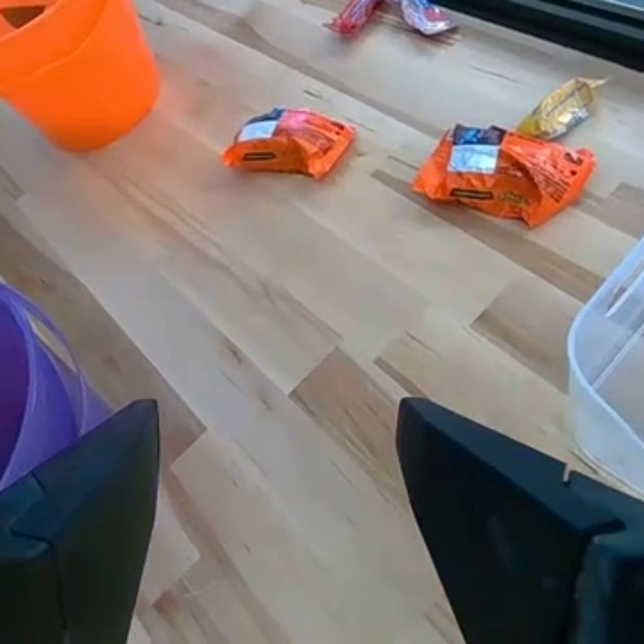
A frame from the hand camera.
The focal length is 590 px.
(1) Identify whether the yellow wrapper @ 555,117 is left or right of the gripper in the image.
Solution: right
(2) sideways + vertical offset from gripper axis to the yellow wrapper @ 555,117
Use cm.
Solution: 16.6 to the right; 5.1 up
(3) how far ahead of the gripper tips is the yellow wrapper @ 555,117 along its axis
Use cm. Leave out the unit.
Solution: 24.7
